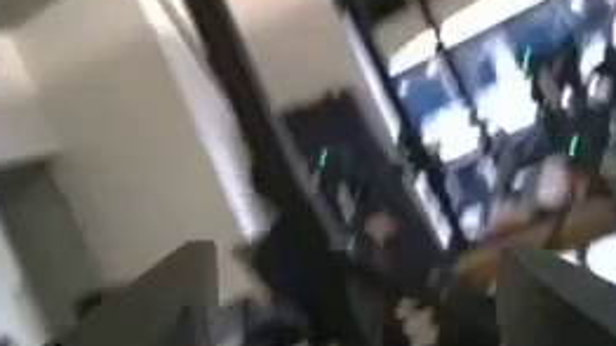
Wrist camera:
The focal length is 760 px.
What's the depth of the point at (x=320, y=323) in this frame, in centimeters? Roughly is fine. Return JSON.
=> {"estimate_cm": 82}
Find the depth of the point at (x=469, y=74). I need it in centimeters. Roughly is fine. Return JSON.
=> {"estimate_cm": 409}
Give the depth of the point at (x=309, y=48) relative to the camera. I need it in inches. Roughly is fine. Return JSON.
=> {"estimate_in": 155}
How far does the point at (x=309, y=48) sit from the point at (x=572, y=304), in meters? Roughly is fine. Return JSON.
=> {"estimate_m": 3.91}
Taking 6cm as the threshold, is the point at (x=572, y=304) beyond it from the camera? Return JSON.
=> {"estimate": true}
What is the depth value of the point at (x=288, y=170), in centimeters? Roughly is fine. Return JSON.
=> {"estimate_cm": 80}
